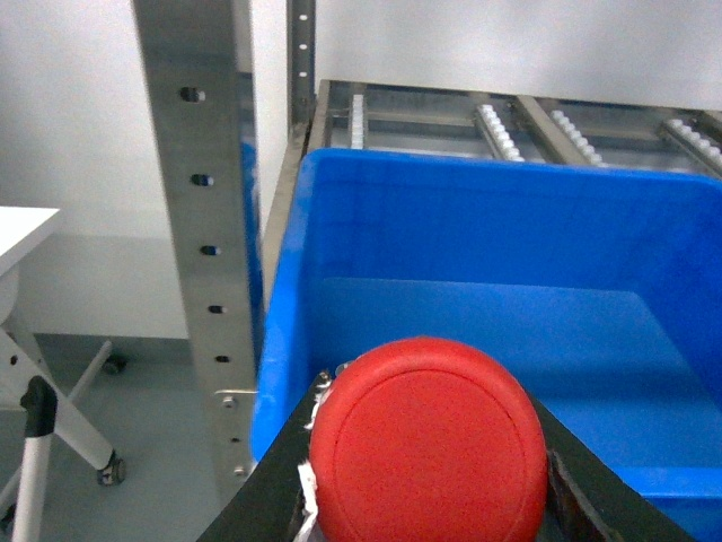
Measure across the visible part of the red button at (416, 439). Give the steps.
Real span ≈ 3.5 cm
Edge pixels: (310, 439), (544, 439)
Span in the image = 544 - 310 = 234 px
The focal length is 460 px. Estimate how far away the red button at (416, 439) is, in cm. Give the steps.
Distance = focal length × real span / span in the image = 460 × 3.5 / 234 = 6.9 cm
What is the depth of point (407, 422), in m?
0.07
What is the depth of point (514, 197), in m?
0.46
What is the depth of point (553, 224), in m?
0.48
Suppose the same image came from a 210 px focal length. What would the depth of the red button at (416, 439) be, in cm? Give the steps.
Distance = focal length × real span / span in the image = 210 × 3.5 / 234 = 3.1 cm
